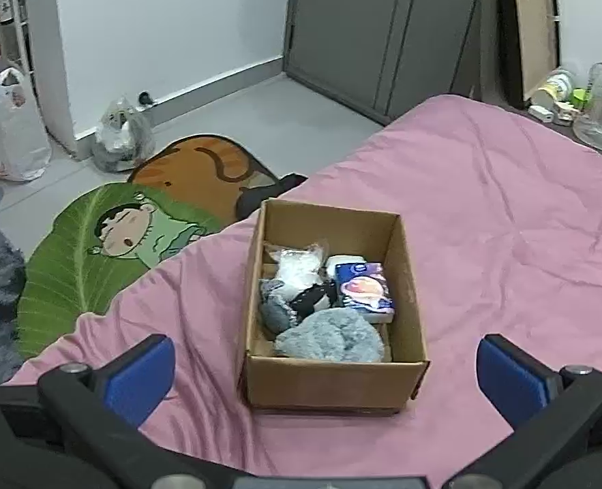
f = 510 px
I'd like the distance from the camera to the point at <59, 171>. Roughly 1.343 m.
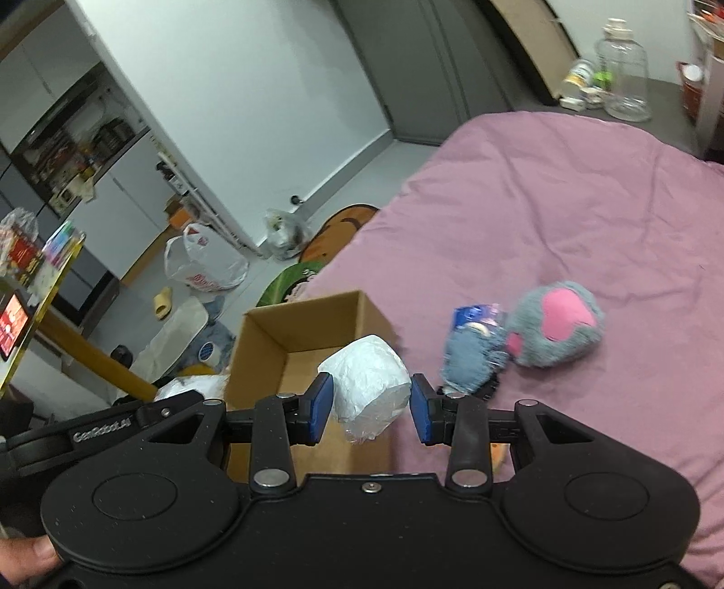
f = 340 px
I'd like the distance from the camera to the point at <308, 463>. Roughly 0.320 m.
